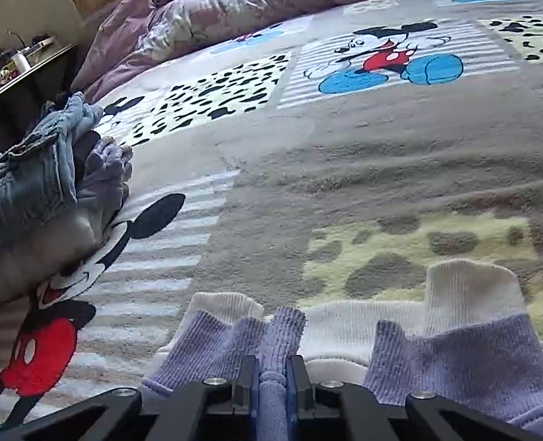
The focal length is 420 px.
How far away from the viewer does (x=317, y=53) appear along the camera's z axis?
67.7 centimetres

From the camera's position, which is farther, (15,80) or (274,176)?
(15,80)

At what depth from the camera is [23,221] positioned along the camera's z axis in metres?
0.314

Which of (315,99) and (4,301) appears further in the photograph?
(315,99)

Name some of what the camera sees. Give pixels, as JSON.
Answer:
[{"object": "ribbed lilac cuff", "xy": [283, 330]}]

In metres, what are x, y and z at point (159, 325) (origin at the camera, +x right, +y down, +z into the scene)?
(-0.072, 0.066, 0.257)

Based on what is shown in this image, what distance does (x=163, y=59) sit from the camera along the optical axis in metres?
1.184

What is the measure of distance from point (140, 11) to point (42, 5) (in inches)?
26.37

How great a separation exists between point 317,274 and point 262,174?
0.139 meters

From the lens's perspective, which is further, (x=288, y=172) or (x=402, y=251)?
(x=288, y=172)

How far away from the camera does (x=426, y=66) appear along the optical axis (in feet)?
1.567

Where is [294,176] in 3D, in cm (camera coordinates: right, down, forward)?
(1.9, -3.6, 34.5)

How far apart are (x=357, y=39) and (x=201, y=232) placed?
518 mm

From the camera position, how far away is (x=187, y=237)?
0.328 m

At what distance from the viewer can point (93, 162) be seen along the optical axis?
385mm

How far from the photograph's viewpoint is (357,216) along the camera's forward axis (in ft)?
0.922

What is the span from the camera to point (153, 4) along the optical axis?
1277 mm

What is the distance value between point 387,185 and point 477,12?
0.586m
